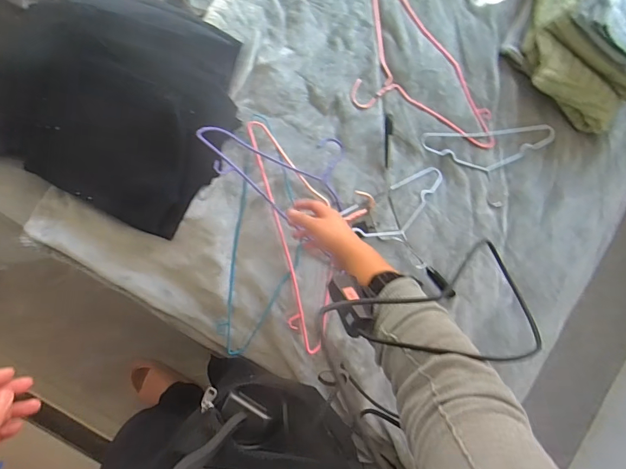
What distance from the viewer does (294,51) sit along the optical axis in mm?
738

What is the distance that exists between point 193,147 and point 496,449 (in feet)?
2.003

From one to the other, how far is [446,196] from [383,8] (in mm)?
402

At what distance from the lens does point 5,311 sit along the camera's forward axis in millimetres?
1182

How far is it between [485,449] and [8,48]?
2.734 feet

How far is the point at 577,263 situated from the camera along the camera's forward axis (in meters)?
0.846

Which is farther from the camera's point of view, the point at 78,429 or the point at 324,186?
the point at 78,429

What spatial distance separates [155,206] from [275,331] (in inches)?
12.37

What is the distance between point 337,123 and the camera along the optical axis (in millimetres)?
776

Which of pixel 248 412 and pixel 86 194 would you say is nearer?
pixel 248 412

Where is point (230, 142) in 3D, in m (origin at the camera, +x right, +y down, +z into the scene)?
(-0.155, -0.174, 0.721)

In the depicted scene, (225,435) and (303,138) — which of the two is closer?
(225,435)

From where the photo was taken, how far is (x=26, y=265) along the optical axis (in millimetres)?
1201

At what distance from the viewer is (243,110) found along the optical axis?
72.3 cm

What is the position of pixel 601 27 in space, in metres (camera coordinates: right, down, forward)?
(0.529, -0.381, 0.700)

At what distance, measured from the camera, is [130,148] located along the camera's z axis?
65.3 centimetres

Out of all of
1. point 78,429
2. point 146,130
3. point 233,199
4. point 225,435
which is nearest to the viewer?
point 225,435

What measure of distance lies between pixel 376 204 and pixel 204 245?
33.7 centimetres

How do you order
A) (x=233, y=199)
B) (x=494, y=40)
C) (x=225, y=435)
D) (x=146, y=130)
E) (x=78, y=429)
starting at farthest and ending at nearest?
(x=78, y=429) > (x=494, y=40) > (x=233, y=199) > (x=146, y=130) > (x=225, y=435)

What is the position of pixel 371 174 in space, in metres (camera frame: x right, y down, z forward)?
(0.115, -0.121, 0.772)

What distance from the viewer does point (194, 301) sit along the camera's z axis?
751 mm

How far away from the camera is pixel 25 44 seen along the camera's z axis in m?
0.617

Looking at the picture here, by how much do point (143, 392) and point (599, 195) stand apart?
4.113 ft
